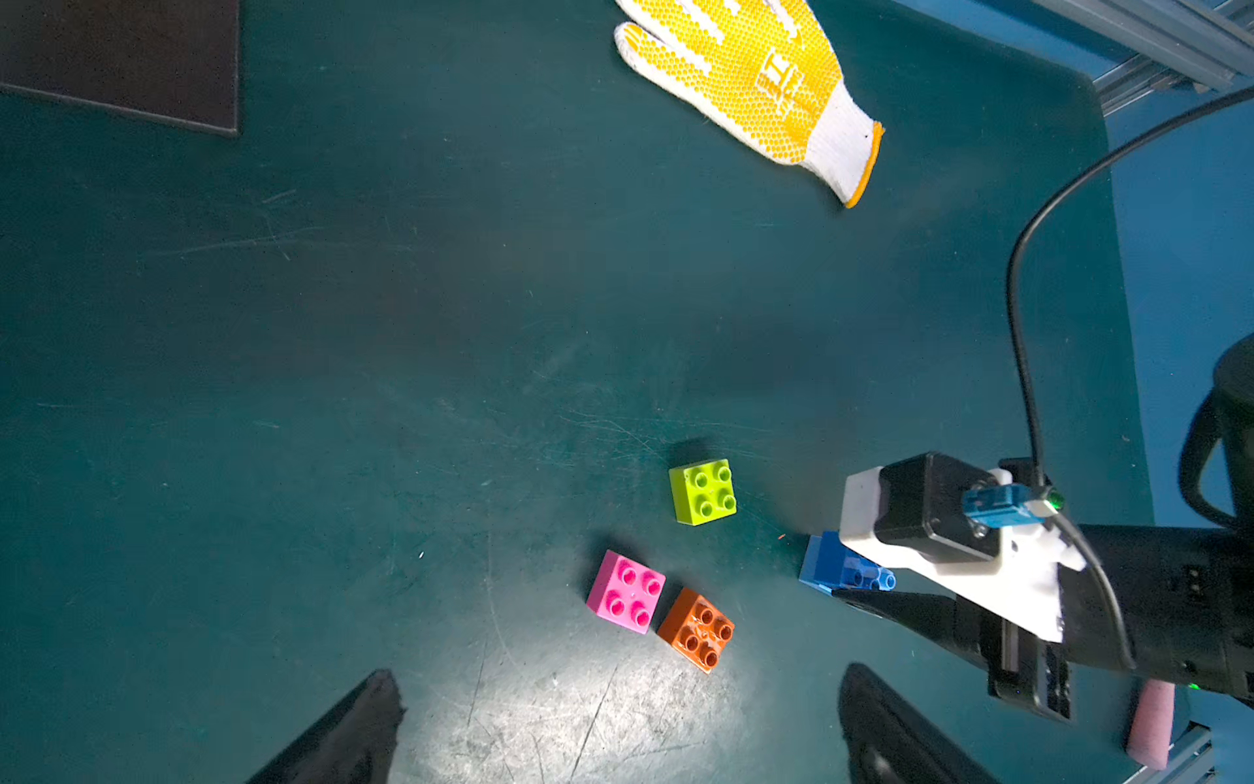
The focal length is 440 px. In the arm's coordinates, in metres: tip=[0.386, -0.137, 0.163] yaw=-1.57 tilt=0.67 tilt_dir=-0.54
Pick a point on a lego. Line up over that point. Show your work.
Lego: at (624, 594)
Where the gripper would land: (516, 533)
Gap right in the picture ≈ 0.055 m
Gap up in the picture ≈ -0.030 m
Picture right, in the arm's axes = (cos(yaw), sin(yaw)) = (cos(-1.57), sin(-1.57)) = (0.001, -1.000)
Picture up, in the arm's axes = (-sin(yaw), cos(yaw)) = (1.000, 0.001)
Move = gap right × picture right + gap up × picture up = 0.055 × (0.001, -1.000) + (-0.030) × (1.000, 0.001) = (-0.030, -0.055) m
Target = tip + move = (0.386, -0.137) + (-0.030, -0.055) = (0.356, -0.192) m
Length of the move = √((-0.030)² + (-0.055)²) = 0.063 m
Lined up already (within 0.02 m)? 0.063 ≥ 0.02, so no
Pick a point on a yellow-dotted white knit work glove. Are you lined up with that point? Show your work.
Yellow-dotted white knit work glove: at (742, 58)
Where the gripper would land: (516, 533)
Gap right in the picture ≈ 0.138 m
Gap up in the picture ≈ 0.282 m
Picture right, in the arm's axes = (cos(yaw), sin(yaw)) = (cos(-1.57), sin(-1.57)) = (0.001, -1.000)
Picture up, in the arm's axes = (-sin(yaw), cos(yaw)) = (1.000, 0.001)
Move = gap right × picture right + gap up × picture up = 0.138 × (0.001, -1.000) + 0.282 × (1.000, 0.001) = (0.282, -0.138) m
Target = tip + move = (0.386, -0.137) + (0.282, -0.138) = (0.668, -0.275) m
Length of the move = √(0.282² + (-0.138)²) = 0.314 m
Lined up (within 0.02 m)? 0.314 ≥ 0.02, so no
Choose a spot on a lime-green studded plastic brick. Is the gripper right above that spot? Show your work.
Lime-green studded plastic brick: at (703, 480)
Where the gripper would land: (516, 533)
Gap right in the picture ≈ 0.104 m
Gap up in the picture ≈ 0.025 m
Picture right, in the arm's axes = (cos(yaw), sin(yaw)) = (cos(-1.57), sin(-1.57)) = (0.001, -1.000)
Picture up, in the arm's axes = (-sin(yaw), cos(yaw)) = (1.000, 0.001)
Move = gap right × picture right + gap up × picture up = 0.104 × (0.001, -1.000) + 0.025 × (1.000, 0.001) = (0.025, -0.104) m
Target = tip + move = (0.386, -0.137) + (0.025, -0.104) = (0.411, -0.241) m
Length of the move = √(0.025² + (-0.104)²) = 0.107 m
Lined up (within 0.02 m)? 0.107 ≥ 0.02, so no
